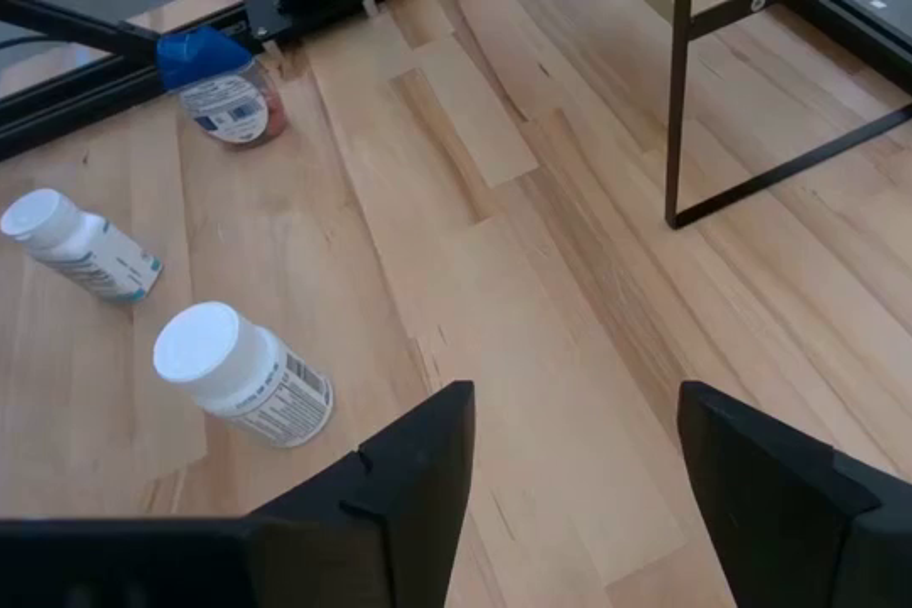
To center the blue-capped bottle at pixel (218, 78) on the tool axis, the gripper moves 0.25 m left and 0.07 m up.
In the left-right direction, the white bottle at pixel (71, 238) is displaced from the claw by 0.31 m left.
Measured from the fingertips, the cap at pixel (210, 348) is 0.22 m away.
In camera coordinates, the white bottle at pixel (71, 238) has a depth of 0.36 m.
Only counting the approach direction, the blue-capped bottle at pixel (218, 78) is forward of the fingertip plane by 0.36 m.
